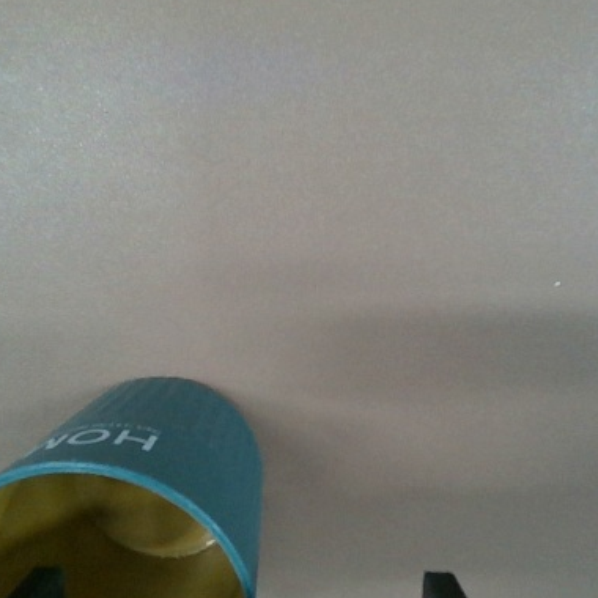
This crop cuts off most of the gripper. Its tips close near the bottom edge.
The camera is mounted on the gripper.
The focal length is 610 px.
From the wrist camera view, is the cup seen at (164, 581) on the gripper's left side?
Yes.
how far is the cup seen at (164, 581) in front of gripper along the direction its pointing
2.4 inches.
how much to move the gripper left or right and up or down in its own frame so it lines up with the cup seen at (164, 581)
Left 1.4 inches / down 1.2 inches.
